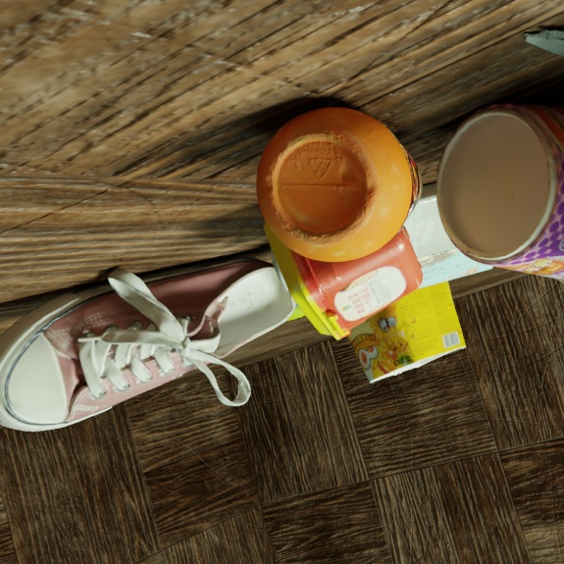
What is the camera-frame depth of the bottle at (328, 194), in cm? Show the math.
Opposite edges: (256, 183), (419, 183)
Actual span across the view ~ 7.9 cm
Span in pixels = 419 - 256 = 163 px
Focal length ~ 900 px
Depth = focal length * actual span / span in pixels = 900 * 7.9 / 163 = 43.6 cm
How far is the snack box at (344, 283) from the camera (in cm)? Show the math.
Opposite edges: (280, 272), (422, 272)
Actual span across the view ~ 9.1 cm
Span in pixels = 422 - 280 = 142 px
Depth = focal length * actual span / span in pixels = 900 * 9.1 / 142 = 57.7 cm
